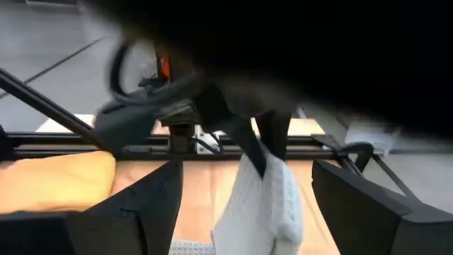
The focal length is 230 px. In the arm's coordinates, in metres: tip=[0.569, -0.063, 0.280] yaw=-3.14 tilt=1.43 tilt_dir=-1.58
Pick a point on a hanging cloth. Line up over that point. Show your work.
Hanging cloth: at (265, 202)
Spot straight below the gripper: (250, 168)
Error right in the picture ≈ 0.016 m
Error up in the picture ≈ 0.017 m (measured parallel to the ground, though from here the point appears below the landing spot)
Picture right, in the arm's axes = (cos(yaw), sin(yaw)) = (cos(-3.14), sin(-3.14)) = (-1.000, -0.002)
Picture up, in the arm's axes = (-sin(yaw), cos(yaw)) = (0.002, -1.000)
Move = error right × picture right + error up × picture up = 0.016 × (-1.000, -0.002) + 0.017 × (0.002, -1.000) = (-0.016, -0.017) m
Target = tip + move = (0.569, -0.063) + (-0.016, -0.017) = (0.553, -0.080) m
Length of the move = √((-0.016)² + (-0.017)²) = 0.023 m
Lined up already (within 0.02 m)? 0.023 ≥ 0.02, so no
